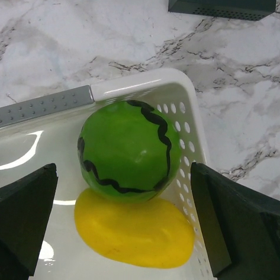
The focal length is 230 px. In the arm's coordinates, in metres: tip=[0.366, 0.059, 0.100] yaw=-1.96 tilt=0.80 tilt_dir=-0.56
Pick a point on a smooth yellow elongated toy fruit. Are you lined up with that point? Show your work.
Smooth yellow elongated toy fruit: pixel (135, 233)
Spot straight below the gripper: (124, 169)
Error right in the picture ≈ 0.012 m
Error up in the picture ≈ -0.060 m
Picture right, in the arm's axes = (cos(yaw), sin(yaw)) = (cos(-1.96), sin(-1.96)) = (-0.379, -0.925)
Picture up, in the arm's axes = (-sin(yaw), cos(yaw)) = (0.925, -0.379)
Move = error right × picture right + error up × picture up = 0.012 × (-0.379, -0.925) + (-0.060) × (0.925, -0.379) = (-0.060, 0.012) m
Target = tip + move = (0.366, 0.059) + (-0.060, 0.012) = (0.306, 0.071) m
Distance to move = √((-0.060)² + 0.012²) = 0.061 m
Lined up (within 0.02 m)? 0.061 ≥ 0.02, so no
